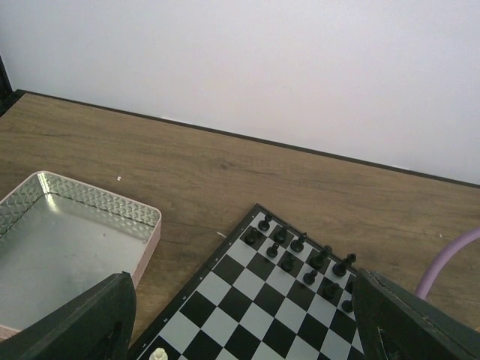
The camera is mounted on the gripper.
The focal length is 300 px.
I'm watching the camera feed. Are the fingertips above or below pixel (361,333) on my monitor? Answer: above
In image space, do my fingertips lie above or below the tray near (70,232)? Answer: below
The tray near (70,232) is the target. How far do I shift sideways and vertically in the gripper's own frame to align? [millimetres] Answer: left by 223 mm; down by 145 mm
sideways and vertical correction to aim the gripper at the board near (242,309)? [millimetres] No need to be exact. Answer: left by 1 mm; down by 213 mm
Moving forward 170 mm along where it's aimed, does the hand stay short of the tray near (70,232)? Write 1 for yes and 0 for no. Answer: 1
